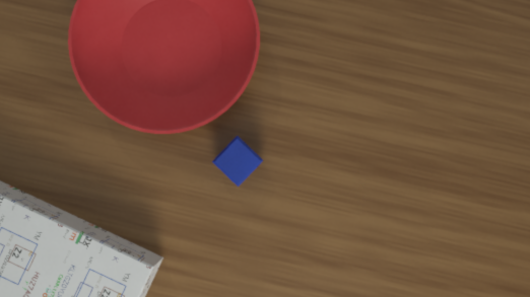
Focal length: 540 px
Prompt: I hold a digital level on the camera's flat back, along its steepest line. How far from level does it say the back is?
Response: 1°

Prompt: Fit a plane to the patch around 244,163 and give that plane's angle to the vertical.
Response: 90°

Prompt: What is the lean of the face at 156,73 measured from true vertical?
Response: 90°

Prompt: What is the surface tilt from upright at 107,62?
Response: 56°

